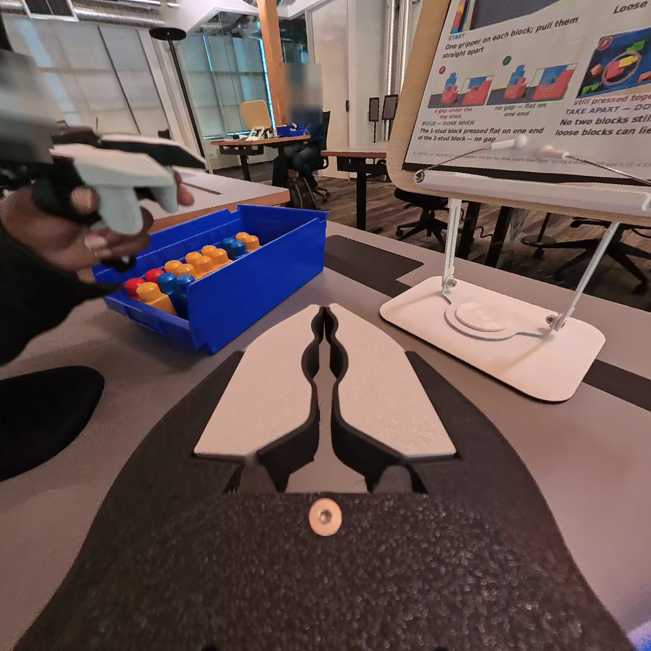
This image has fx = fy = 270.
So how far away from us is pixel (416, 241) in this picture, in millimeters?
The range from the camera to pixel (416, 241) is 2481 millimeters.

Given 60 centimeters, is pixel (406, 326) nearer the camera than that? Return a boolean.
True

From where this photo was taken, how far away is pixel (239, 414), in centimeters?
Pixel (239, 414) lies at roughly 7.3 centimeters from the camera.

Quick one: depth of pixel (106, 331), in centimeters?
Pixel (106, 331) appears at a camera distance of 39.6 centimeters.

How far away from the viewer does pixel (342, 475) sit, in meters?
The estimated depth of pixel (342, 475) from the camera is 0.215 meters.

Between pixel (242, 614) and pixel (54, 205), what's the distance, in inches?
The actual distance between pixel (242, 614) and pixel (54, 205) is close to 10.1 inches.

